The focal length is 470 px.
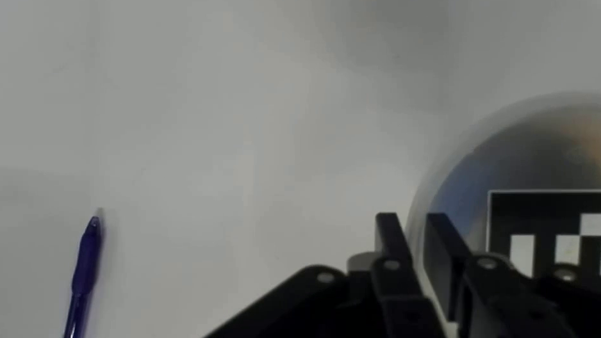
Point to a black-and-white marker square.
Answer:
(569, 206)

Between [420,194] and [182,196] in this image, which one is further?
[182,196]

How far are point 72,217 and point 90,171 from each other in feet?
0.10

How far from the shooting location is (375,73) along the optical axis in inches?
9.73

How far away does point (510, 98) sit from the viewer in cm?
23.5

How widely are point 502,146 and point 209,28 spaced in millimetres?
167

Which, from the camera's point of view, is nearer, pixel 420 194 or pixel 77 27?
pixel 420 194

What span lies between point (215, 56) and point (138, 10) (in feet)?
0.16

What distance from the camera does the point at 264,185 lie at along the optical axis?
26.4 centimetres

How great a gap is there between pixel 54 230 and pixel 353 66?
203mm

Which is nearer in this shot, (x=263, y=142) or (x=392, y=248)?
(x=392, y=248)

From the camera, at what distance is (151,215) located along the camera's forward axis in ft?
0.91

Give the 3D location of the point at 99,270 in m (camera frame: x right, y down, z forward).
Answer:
(-0.120, 0.061, 0.288)

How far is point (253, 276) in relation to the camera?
27.0cm

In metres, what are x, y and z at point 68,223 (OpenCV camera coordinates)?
(-0.138, 0.033, 0.289)

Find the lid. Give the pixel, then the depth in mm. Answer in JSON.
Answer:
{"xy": [562, 155], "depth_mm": 225}

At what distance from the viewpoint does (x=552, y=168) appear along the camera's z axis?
22.5 centimetres

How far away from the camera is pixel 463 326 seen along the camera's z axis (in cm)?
12.6

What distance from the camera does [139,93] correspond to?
0.895 ft
